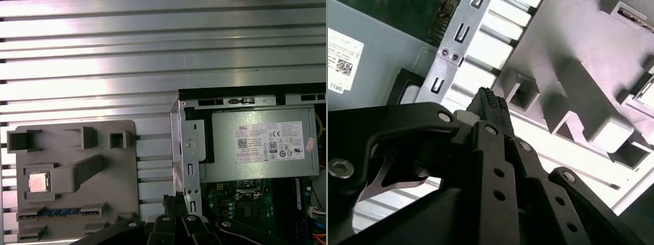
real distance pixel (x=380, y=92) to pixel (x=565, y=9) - 22.5 centimeters.
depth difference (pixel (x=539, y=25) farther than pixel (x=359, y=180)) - 27.6 centimeters.
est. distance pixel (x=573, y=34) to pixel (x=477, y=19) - 20.6 centimeters.
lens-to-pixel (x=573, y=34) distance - 35.4 centimeters.
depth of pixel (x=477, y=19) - 17.8 centimeters.
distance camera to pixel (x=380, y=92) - 21.3 centimeters.
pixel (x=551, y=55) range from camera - 36.6 centimeters.
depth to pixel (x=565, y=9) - 34.0 centimeters.
